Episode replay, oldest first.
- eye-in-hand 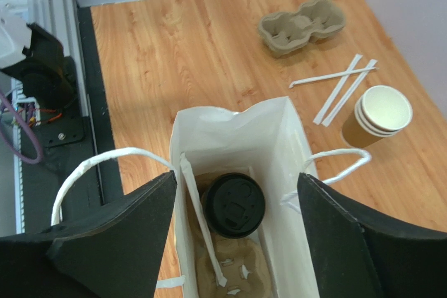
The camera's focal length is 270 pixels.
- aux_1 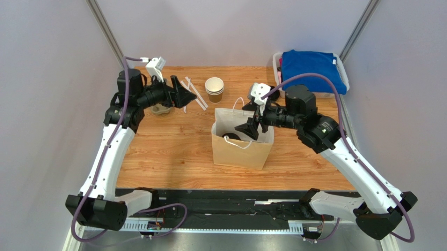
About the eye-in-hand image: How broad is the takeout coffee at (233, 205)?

About 8.5 centimeters.

